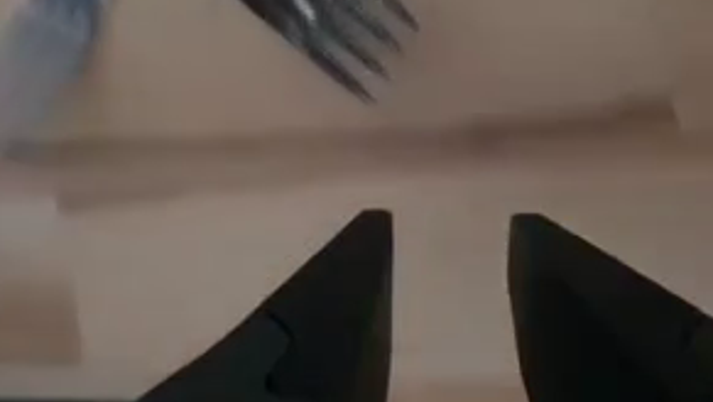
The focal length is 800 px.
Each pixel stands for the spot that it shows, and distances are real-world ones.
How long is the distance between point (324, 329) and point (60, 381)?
0.17 meters

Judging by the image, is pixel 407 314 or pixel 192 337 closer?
pixel 407 314

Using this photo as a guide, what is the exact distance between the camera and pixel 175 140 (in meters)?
0.19

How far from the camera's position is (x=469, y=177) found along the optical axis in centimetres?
16.2

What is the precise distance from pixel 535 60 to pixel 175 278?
10.2cm

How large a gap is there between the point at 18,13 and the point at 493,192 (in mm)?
130

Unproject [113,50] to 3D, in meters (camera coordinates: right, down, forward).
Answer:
(-0.059, -0.037, 0.192)

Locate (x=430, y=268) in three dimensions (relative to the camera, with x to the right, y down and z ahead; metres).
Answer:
(0.016, 0.014, 0.170)

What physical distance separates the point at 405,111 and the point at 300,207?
0.03 meters

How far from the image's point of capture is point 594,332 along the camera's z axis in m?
0.08

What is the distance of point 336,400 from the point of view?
0.206 feet

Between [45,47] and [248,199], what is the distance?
0.07m

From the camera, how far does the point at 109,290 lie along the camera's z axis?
20.7 centimetres

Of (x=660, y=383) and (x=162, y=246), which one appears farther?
(x=162, y=246)

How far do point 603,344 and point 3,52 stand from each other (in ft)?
0.60

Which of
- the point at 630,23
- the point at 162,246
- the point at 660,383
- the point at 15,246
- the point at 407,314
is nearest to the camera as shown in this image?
the point at 660,383

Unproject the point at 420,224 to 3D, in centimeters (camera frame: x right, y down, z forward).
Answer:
(1.4, 0.5, 16.9)

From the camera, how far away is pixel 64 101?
201 millimetres

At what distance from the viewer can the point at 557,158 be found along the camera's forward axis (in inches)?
6.08

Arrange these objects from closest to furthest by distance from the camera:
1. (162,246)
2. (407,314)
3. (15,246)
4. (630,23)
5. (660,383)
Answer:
(660,383), (630,23), (407,314), (162,246), (15,246)

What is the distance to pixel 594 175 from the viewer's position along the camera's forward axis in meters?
0.15

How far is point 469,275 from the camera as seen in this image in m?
0.17

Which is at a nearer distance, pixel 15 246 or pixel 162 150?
pixel 162 150
